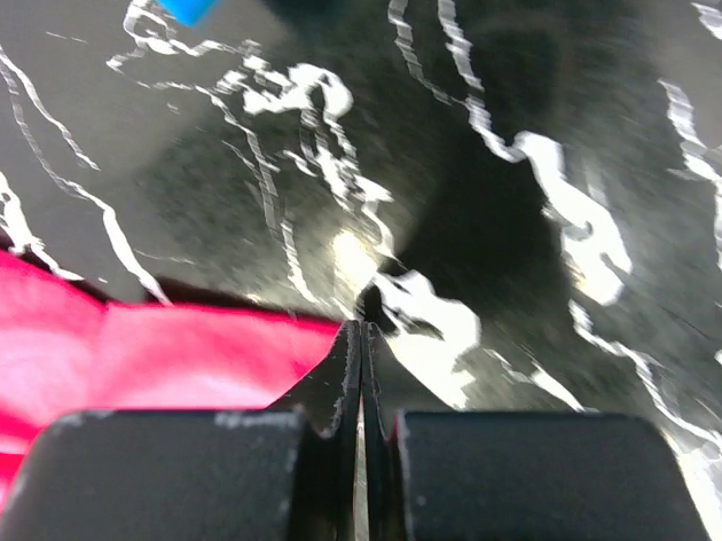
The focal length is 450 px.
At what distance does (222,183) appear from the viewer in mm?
147

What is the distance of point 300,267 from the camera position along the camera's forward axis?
152 millimetres

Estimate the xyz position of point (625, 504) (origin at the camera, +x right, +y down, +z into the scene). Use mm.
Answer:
(18, 16, 30)

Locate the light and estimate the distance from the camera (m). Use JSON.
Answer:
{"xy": [354, 258], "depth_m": 0.145}

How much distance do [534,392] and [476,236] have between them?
2.27 inches

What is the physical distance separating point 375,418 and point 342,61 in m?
0.095

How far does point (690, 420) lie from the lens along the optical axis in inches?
5.37

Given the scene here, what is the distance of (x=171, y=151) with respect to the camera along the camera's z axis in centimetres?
14.8

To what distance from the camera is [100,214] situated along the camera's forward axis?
165mm

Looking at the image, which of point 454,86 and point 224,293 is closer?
point 454,86

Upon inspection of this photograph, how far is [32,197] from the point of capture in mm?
171

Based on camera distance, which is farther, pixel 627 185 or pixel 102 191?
pixel 102 191

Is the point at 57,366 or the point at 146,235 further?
the point at 57,366

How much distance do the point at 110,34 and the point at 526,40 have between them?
0.399ft

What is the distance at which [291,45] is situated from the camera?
12.5 cm

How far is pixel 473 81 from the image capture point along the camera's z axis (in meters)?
0.116

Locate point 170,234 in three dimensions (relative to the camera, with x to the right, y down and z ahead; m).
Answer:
(-0.068, -0.013, 0.161)

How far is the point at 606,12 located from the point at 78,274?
198mm
